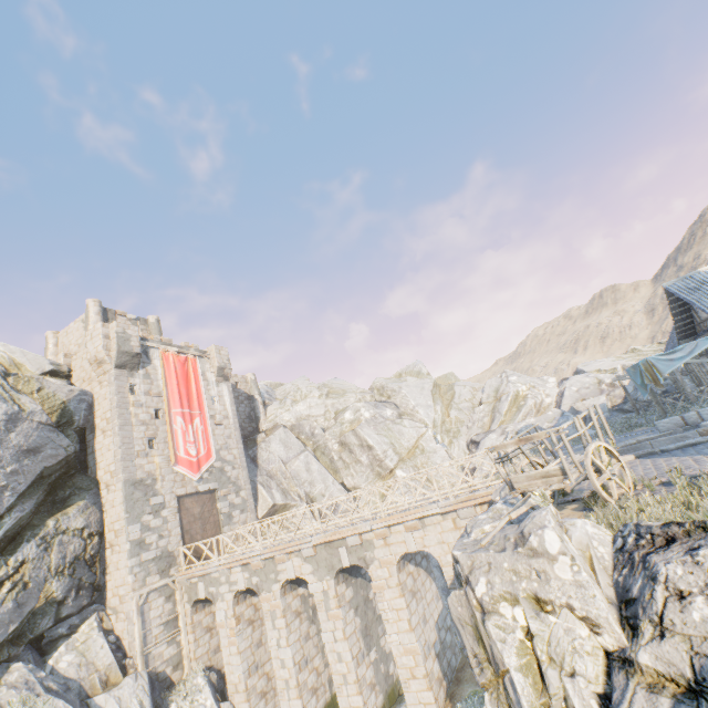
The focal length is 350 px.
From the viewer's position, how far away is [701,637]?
3121 mm

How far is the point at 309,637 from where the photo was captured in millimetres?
16656

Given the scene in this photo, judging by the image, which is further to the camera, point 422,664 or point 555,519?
point 422,664

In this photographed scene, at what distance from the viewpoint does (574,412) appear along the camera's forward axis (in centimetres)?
2959

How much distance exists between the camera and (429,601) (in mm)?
15484

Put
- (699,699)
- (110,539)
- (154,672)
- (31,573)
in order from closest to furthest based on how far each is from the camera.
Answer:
(699,699) < (31,573) < (154,672) < (110,539)

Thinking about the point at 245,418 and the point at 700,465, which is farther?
the point at 245,418

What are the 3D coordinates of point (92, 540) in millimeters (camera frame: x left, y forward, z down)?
(13095, 17719, 9330)

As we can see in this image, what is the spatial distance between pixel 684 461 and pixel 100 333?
2646 centimetres

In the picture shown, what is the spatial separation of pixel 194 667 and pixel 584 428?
2168cm

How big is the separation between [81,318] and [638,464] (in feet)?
114

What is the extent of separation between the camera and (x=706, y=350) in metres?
18.7

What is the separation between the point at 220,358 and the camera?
28.1 m

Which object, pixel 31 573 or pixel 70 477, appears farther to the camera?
pixel 70 477

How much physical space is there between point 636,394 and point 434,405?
1646 cm

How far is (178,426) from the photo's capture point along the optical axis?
22.6 meters

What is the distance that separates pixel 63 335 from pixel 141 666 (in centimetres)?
2424

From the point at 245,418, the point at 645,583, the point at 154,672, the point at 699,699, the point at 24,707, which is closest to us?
the point at 699,699

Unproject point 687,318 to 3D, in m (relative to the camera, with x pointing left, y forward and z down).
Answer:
(-18.09, 19.20, -1.95)

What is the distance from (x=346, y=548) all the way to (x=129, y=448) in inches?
524

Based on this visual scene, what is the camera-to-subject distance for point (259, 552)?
16688 mm

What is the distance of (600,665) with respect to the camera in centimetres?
375

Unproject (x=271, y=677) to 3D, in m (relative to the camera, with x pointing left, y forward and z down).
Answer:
(4.07, 17.48, 15.98)
